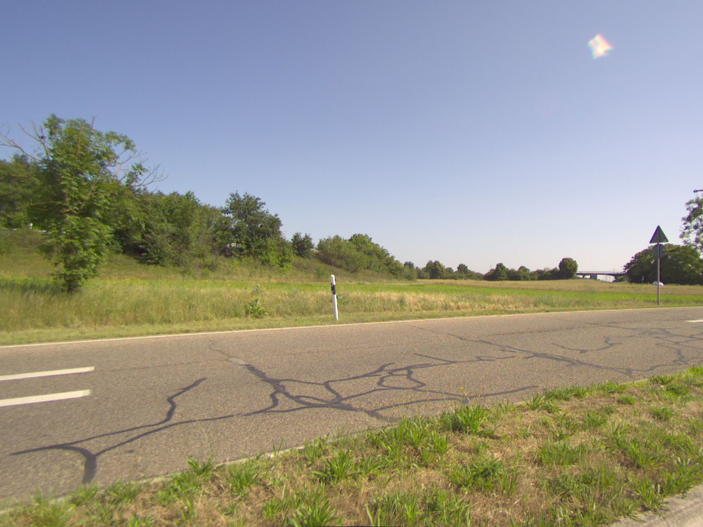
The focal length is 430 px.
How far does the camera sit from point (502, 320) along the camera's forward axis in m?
11.4

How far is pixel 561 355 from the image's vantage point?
23.5 ft

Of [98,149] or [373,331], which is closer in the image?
[373,331]

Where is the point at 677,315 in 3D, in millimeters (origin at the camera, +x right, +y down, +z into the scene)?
(9990, 1523, 12979)

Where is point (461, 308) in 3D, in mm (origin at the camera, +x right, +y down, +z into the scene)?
(3599, 1429, 14083)

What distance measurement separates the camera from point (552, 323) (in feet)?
36.6

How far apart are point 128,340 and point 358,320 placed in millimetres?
5266

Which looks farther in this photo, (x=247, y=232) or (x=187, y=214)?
(x=247, y=232)

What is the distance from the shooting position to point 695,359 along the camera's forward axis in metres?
6.91

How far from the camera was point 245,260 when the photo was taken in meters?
52.6

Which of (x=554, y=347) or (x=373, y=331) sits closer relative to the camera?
(x=554, y=347)

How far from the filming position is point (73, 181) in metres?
11.2

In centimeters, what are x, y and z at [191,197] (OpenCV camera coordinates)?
(-1796, -713, 4919)

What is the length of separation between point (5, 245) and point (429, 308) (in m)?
37.9

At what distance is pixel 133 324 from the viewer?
10.5 m

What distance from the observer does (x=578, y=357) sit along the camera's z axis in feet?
22.8

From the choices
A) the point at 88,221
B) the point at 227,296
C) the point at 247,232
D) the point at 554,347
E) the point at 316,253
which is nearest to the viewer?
the point at 554,347

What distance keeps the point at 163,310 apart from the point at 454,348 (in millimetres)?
7753

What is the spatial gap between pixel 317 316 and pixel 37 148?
26.0ft

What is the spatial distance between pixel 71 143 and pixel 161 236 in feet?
112

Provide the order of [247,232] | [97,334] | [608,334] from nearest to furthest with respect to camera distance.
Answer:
1. [97,334]
2. [608,334]
3. [247,232]

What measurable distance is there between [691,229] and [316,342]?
87.0 feet

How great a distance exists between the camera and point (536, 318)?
12.0 meters
